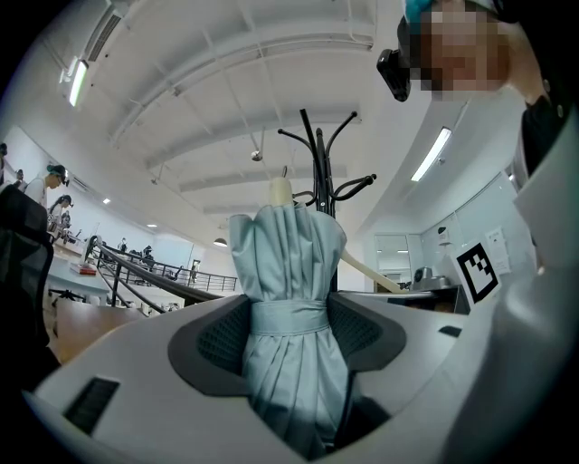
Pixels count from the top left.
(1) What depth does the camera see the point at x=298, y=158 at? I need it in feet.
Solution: It's about 9.2 ft away.
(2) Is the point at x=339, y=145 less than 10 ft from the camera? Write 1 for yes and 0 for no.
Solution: 1
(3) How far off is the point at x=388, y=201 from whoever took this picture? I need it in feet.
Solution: The depth is 5.1 ft.
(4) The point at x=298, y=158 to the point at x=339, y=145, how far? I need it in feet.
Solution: approx 3.0 ft
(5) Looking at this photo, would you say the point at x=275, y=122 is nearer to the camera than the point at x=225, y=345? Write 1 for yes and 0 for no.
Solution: 0
